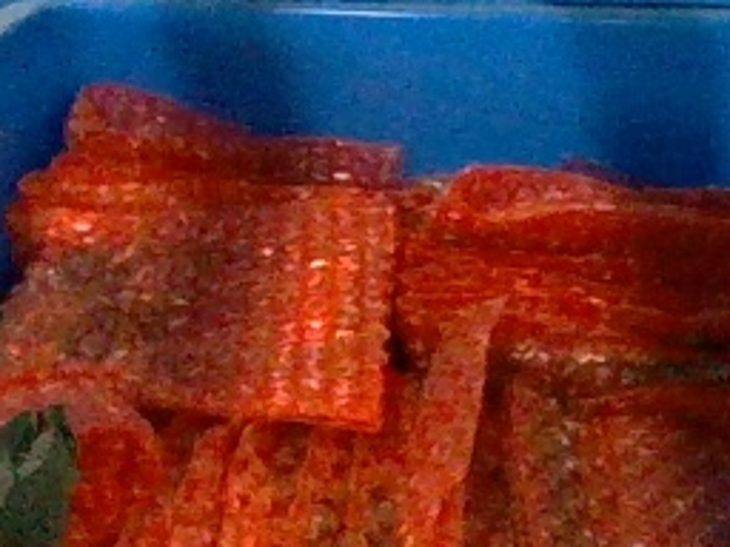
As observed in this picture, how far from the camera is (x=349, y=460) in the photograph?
343mm

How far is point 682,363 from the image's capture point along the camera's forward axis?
0.396 m

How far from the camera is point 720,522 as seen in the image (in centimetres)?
35.0

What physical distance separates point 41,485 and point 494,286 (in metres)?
0.319

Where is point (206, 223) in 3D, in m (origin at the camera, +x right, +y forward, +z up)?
(-0.058, 0.427, 0.019)

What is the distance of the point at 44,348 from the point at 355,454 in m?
0.111

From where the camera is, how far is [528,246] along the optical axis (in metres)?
0.416

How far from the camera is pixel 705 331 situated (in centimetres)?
40.0

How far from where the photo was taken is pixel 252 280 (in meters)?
0.397

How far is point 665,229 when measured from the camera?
1.355ft

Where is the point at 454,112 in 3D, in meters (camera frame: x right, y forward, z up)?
(0.040, 0.503, 0.072)

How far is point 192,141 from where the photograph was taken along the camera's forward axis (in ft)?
1.531

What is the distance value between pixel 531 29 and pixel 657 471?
20.8 centimetres

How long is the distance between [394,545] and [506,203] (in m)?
0.153

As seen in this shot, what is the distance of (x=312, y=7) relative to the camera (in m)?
0.491

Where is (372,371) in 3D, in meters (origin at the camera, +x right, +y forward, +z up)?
(0.002, 0.359, -0.030)
